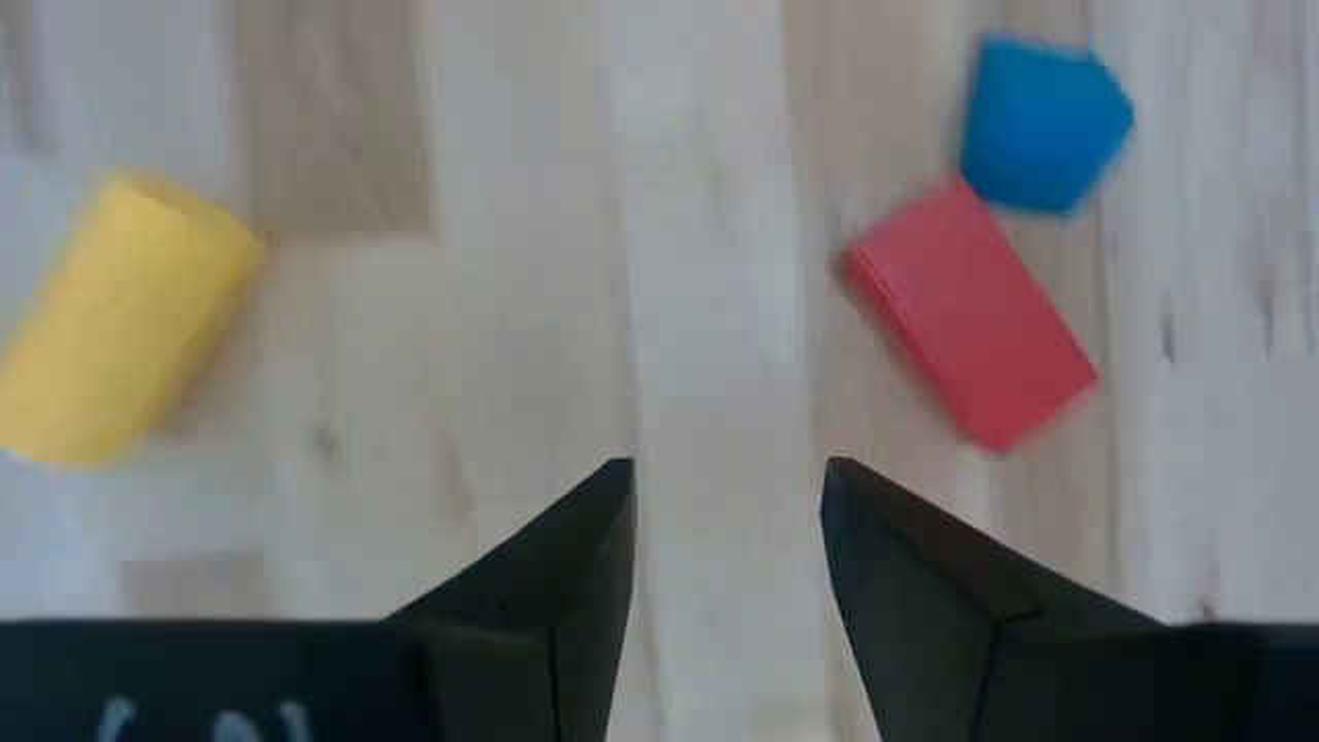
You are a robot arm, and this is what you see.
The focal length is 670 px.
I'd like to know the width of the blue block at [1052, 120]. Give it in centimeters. 3.3cm
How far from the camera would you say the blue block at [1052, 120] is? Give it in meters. 0.146m
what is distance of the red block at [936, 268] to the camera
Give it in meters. 0.148m
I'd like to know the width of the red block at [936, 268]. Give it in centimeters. 3.1cm
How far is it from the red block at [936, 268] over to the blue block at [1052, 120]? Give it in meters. 0.041m
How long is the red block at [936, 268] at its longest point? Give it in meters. 0.057m
